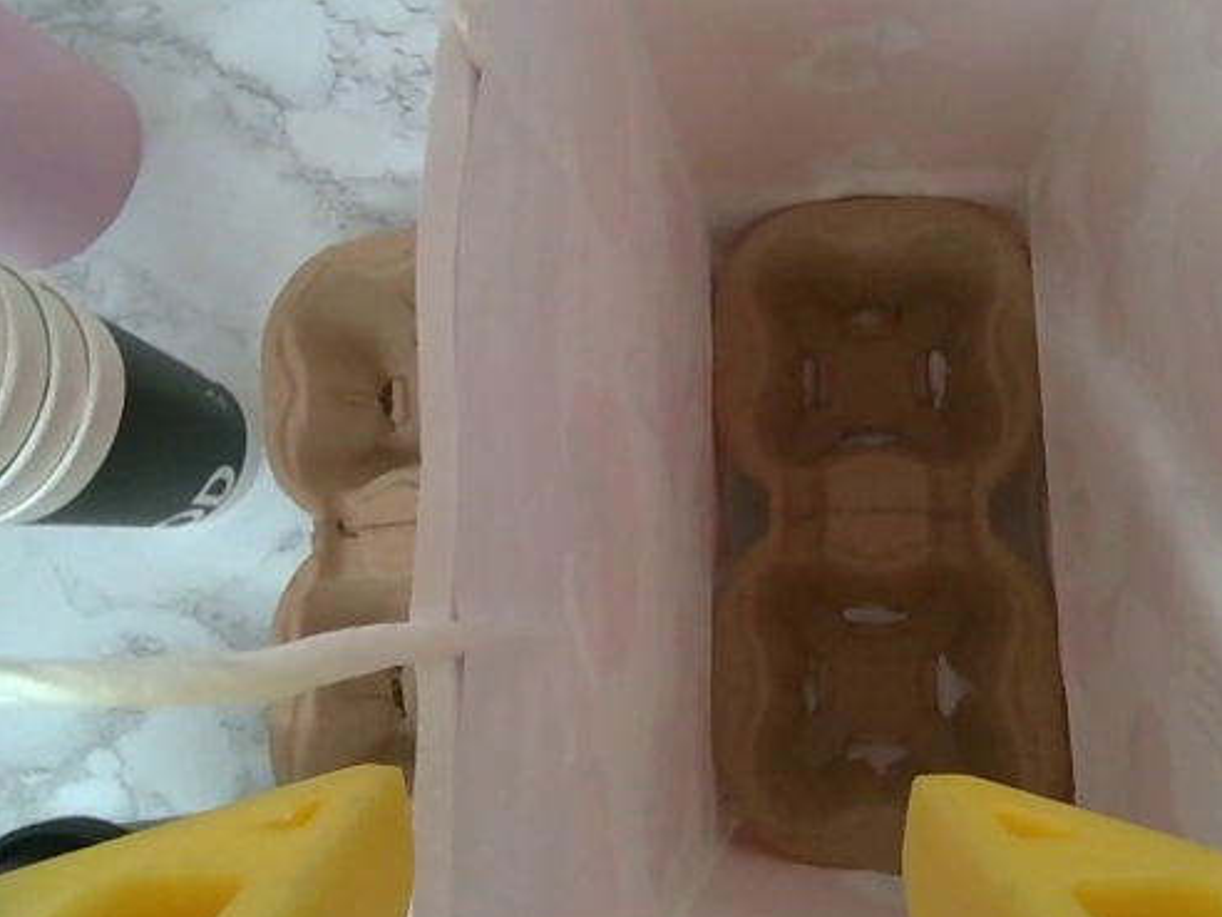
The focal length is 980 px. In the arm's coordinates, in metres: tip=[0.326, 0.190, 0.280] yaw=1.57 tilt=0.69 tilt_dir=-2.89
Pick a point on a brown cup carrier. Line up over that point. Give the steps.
Brown cup carrier: pixel (882, 533)
Going straight down, the gripper lands at: (817, 716)
Gap right in the picture ≈ 0.025 m
Gap up in the picture ≈ 0.057 m
Picture right, in the arm's axes = (cos(yaw), sin(yaw)) = (cos(1.57), sin(1.57)) = (0.001, 1.000)
Picture up, in the arm's axes = (-sin(yaw), cos(yaw)) = (-1.000, 0.001)
Move = gap right * picture right + gap up * picture up = 0.025 * (0.001, 1.000) + 0.057 * (-1.000, 0.001) = (-0.057, 0.025) m
New position = tip + move = (0.326, 0.190) + (-0.057, 0.025) = (0.269, 0.215) m
Distance to move = sqrt((-0.057)^2 + 0.025^2) = 0.062 m
Already lined up (within 0.02 m)? 0.062 >= 0.02, so no
